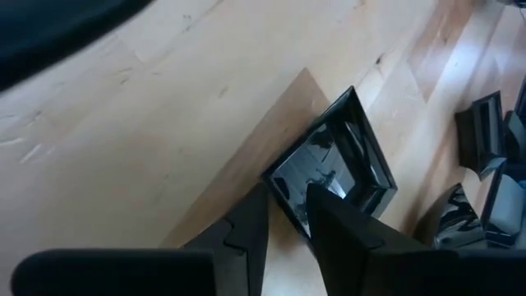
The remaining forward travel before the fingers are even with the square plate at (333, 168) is 1.8 centimetres.
